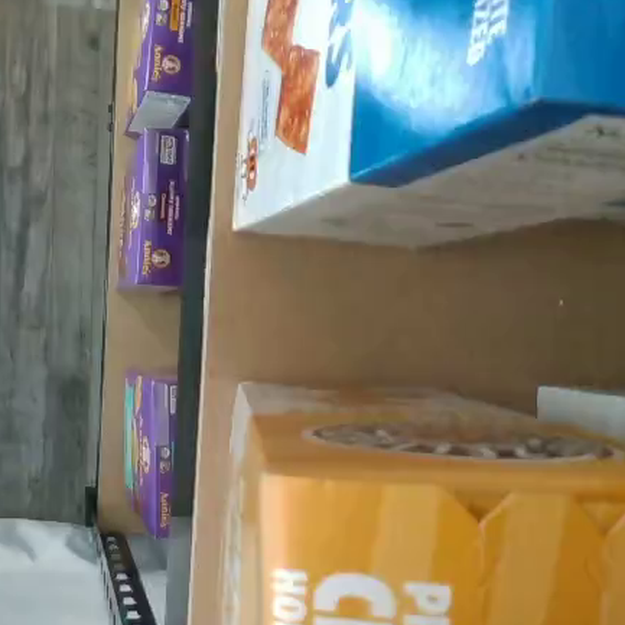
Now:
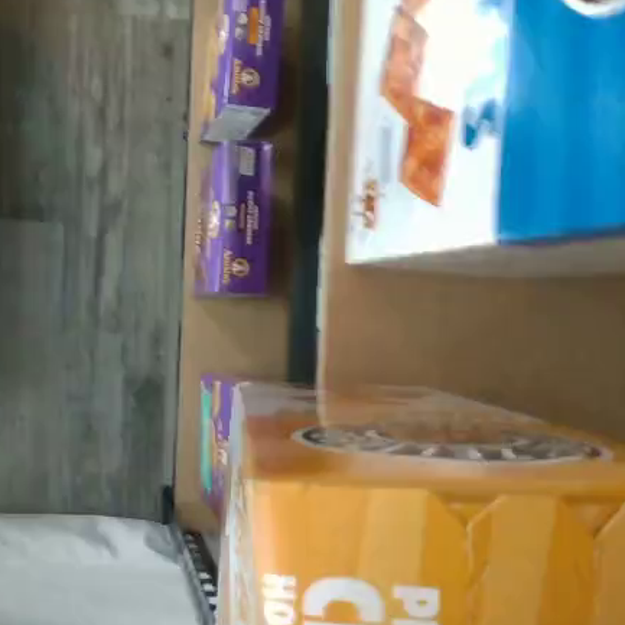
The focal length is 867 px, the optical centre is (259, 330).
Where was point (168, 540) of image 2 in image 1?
[89, 542]
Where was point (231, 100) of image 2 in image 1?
[152, 87]
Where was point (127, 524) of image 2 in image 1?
[47, 527]
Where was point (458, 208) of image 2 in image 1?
[319, 152]
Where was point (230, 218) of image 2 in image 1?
[150, 208]
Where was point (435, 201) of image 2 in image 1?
[302, 148]
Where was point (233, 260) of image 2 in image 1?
[153, 251]
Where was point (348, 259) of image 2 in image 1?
[235, 226]
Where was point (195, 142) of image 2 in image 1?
[120, 134]
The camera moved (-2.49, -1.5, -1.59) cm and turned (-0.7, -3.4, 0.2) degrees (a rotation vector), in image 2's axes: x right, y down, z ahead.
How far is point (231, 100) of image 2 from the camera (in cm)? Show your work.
Match in image 1: (152, 87)
Lens distortion: small
Corrected for the turn = (152, 87) rotated by (0.7, 3.4, -0.2) degrees = (203, 77)
Parallax in x = 203 - 231 = -28 px
Pixels from centre = 203 - 259 = -56 px
Depth = (focal length × move right - pixels from centre × move ahead) / parallax = (867 × (-2.49) - (-56) × (-1.59)) / (-28) = (-2158.83 - 89.04) / (-28) = -2247.87 / (-28) = 80.3 cm
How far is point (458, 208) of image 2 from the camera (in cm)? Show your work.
Match in image 1: (319, 152)
Lens distortion: small
Corrected for the turn = (319, 152) rotated by (0.7, 3.4, -0.2) degrees = (371, 140)
Parallax in x = 371 - 458 = -87 px
Pixels from centre = 371 - 259 = 112 px
Depth = (focal length × move right - pixels from centre × move ahead) / parallax = (867 × (-2.49) - 112 × (-1.59)) / (-87) = (-2158.83 - (-178.08)) / (-87) = -1980.75 / (-87) = 22.8 cm
